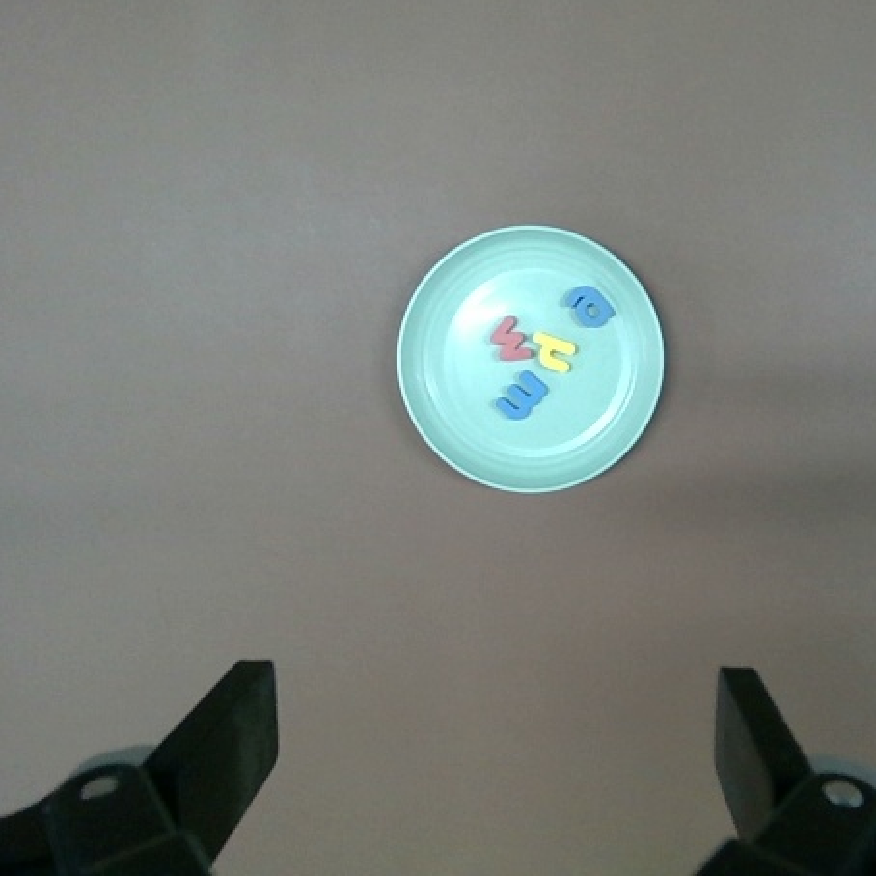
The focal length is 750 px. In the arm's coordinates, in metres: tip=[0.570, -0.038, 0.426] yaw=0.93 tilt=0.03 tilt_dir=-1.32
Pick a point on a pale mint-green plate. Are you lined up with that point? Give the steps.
Pale mint-green plate: at (560, 427)
Where the gripper would land: (545, 438)
Gap right in the image: about 0.012 m
Gap up in the image: about 0.008 m
Image right, in the arm's axes = (cos(yaw), sin(yaw)) = (cos(0.93), sin(0.93)) = (0.598, 0.802)
Image up, in the arm's axes = (-sin(yaw), cos(yaw)) = (-0.802, 0.598)
Move = gap right * image right + gap up * image up = 0.012 * (0.598, 0.802) + 0.008 * (-0.802, 0.598) = (0.001, 0.014) m
Target = tip + move = (0.570, -0.038) + (0.001, 0.014) = (0.571, -0.024) m
Distance to move = sqrt(0.001^2 + 0.014^2) = 0.014 m
Lined up (within 0.02 m)? 0.014 < 0.02, so yes
